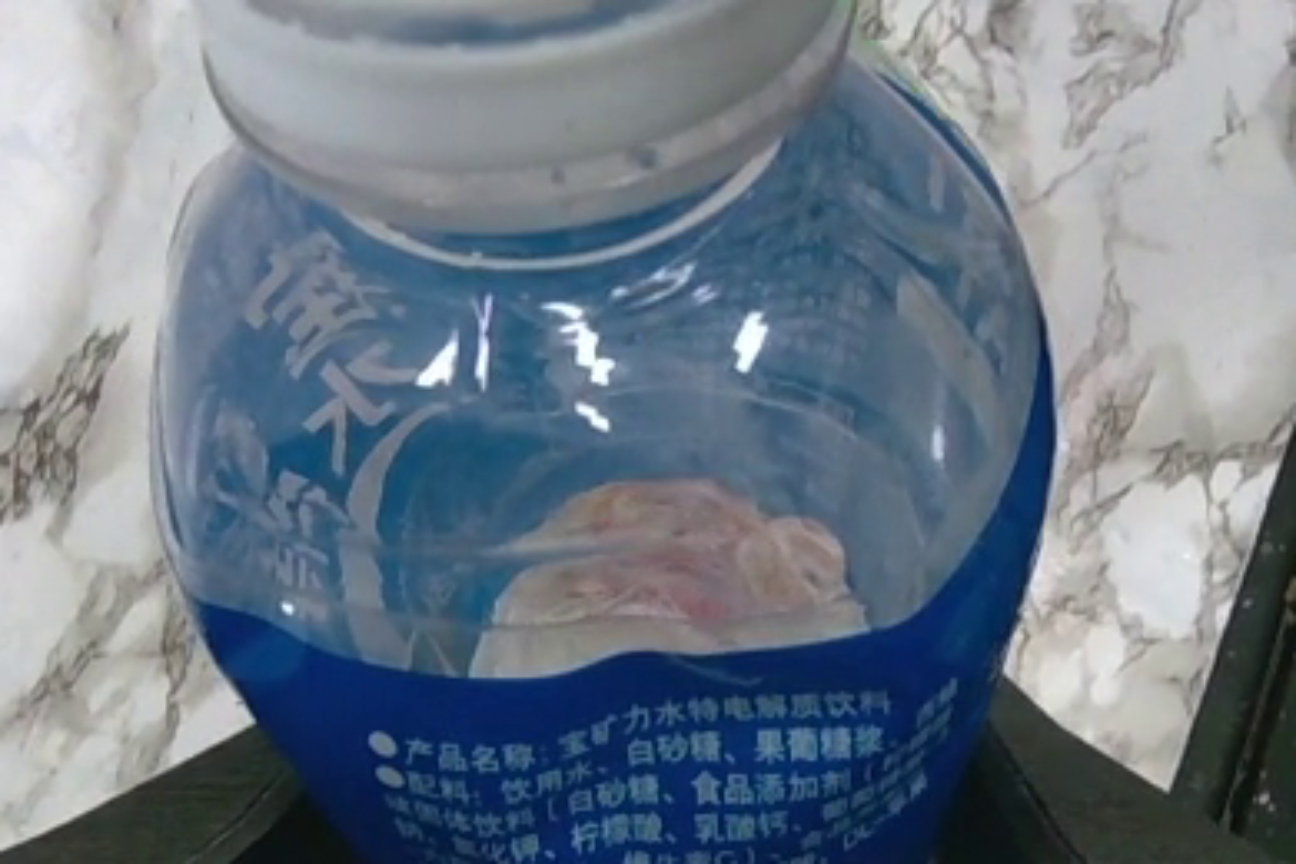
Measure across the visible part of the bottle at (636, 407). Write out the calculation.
Physical size ≈ 5.8 cm
Edge pixels: (153, 451), (1043, 371)
Size in the image = √((1043 - 153)² + (451 - 371)²) = 894 px
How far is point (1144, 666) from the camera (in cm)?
43.6
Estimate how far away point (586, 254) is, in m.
0.070
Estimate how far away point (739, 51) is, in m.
0.064
